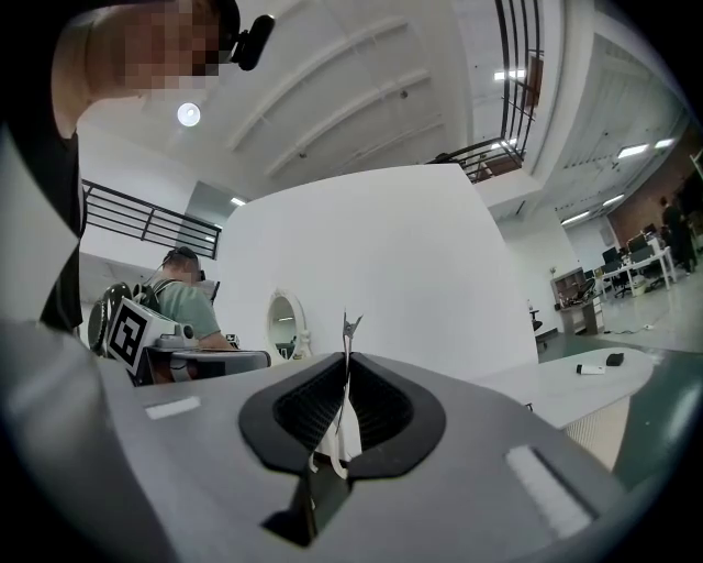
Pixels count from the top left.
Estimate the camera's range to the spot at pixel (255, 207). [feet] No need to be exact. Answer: 8 feet
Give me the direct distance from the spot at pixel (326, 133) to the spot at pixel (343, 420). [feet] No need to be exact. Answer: 19 feet
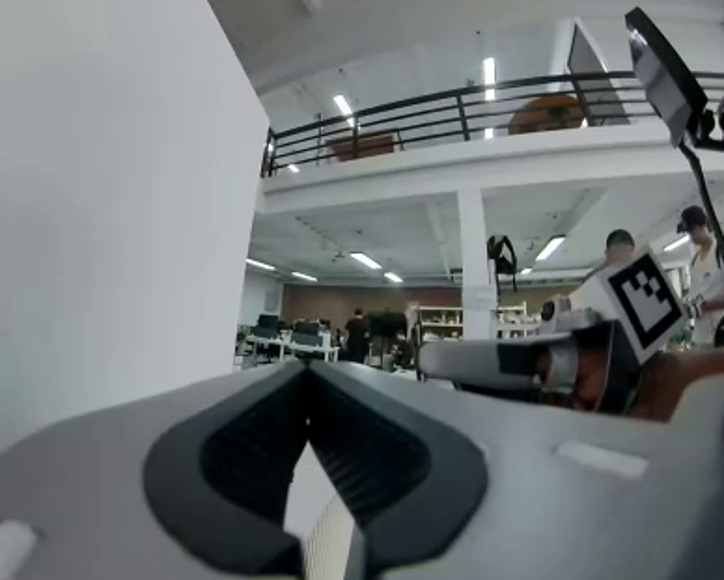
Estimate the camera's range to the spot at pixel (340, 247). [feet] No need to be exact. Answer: 16 feet
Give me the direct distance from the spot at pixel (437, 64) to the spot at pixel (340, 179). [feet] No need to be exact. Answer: 14 feet
